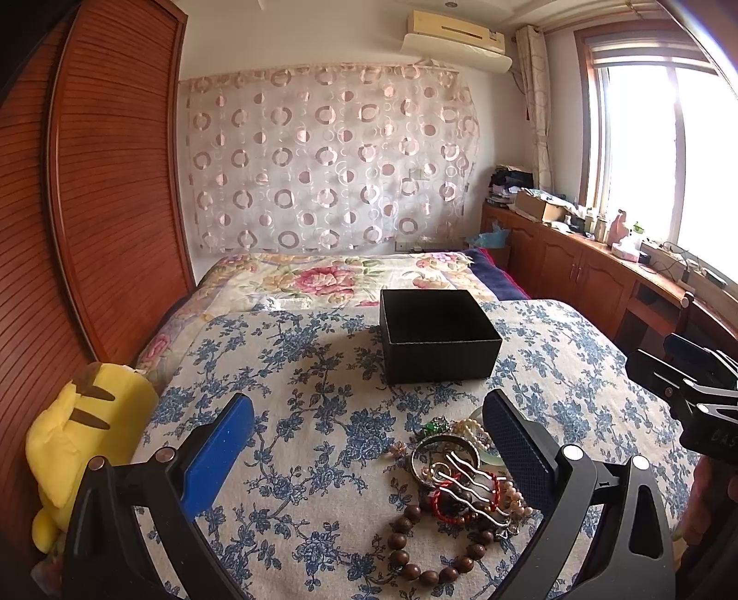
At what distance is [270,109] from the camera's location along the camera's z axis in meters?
1.566

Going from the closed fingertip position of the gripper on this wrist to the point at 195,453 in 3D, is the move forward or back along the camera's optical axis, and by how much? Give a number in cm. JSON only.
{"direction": "back", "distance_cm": 6.6}

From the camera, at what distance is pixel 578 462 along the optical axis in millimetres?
53

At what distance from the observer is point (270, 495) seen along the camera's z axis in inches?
7.50

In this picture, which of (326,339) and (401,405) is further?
(326,339)

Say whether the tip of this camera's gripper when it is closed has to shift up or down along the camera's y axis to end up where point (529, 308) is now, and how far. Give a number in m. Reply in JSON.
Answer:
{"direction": "up", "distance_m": 0.046}

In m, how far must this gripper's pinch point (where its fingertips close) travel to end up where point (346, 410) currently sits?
0.164

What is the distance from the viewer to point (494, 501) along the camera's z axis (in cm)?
17.5

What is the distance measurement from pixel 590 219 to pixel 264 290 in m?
1.977

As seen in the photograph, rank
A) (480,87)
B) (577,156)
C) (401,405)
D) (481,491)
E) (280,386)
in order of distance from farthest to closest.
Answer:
(480,87), (577,156), (280,386), (401,405), (481,491)

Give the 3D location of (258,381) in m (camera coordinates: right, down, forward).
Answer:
(-0.129, 0.079, 0.311)

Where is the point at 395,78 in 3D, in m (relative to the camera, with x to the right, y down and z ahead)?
(0.196, -1.742, 1.559)

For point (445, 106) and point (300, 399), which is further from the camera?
point (445, 106)

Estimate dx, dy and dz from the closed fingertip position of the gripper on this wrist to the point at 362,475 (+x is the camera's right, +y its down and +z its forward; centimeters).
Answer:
(-0.5, 10.2, 8.3)

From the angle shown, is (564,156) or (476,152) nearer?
(564,156)

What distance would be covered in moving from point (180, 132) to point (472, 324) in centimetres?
238.9

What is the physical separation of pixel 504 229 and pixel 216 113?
7.614 feet

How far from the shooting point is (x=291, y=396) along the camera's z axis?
0.959 ft

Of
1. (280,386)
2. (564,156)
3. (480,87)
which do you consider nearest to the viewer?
(280,386)

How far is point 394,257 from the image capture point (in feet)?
4.834

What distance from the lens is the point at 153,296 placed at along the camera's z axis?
0.862 meters

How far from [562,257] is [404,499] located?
66.76 inches

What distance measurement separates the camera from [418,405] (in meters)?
0.286

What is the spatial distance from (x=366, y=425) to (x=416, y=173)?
2103 millimetres

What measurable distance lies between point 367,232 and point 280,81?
1.406 meters

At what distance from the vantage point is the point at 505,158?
1.949 meters

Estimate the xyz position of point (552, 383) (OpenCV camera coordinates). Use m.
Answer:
(0.235, 0.089, 0.300)
